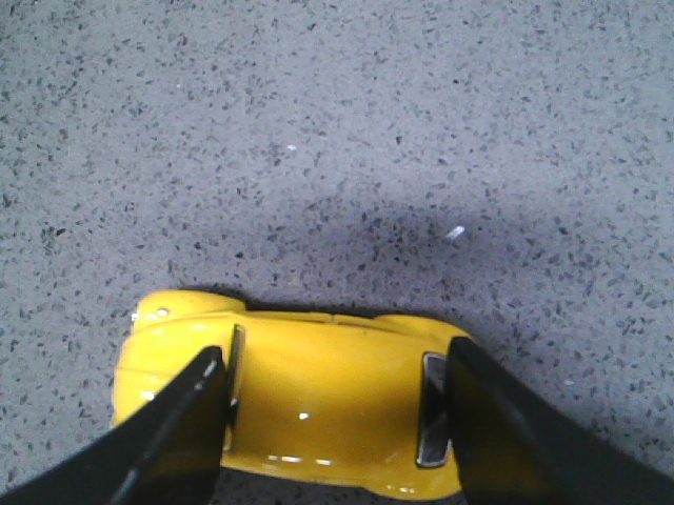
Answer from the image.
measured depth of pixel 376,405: 11 cm.
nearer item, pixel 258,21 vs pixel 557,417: Pixel 557,417.
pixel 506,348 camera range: 16 cm.
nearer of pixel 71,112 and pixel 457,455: Pixel 457,455.
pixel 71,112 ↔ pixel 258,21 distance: 7 cm.
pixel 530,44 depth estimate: 19 cm.
